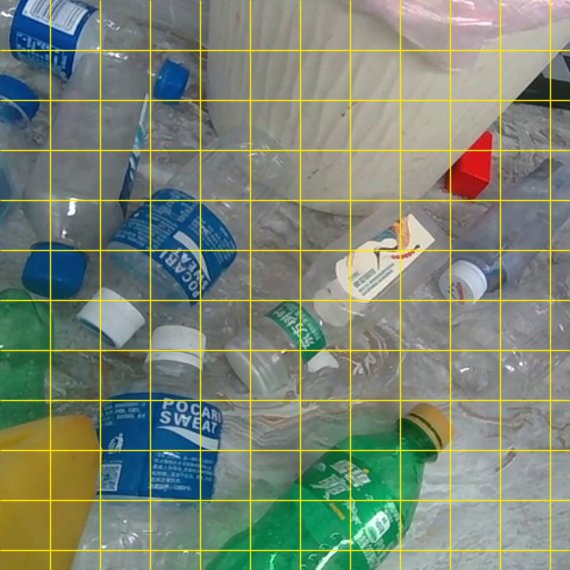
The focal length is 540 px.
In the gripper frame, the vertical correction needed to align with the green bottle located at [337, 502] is 16.0 cm down.
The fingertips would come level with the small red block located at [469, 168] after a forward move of 37.5 cm.
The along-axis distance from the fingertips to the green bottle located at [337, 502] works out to 11.6 cm.
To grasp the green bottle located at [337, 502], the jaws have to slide left.
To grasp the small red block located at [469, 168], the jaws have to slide right.
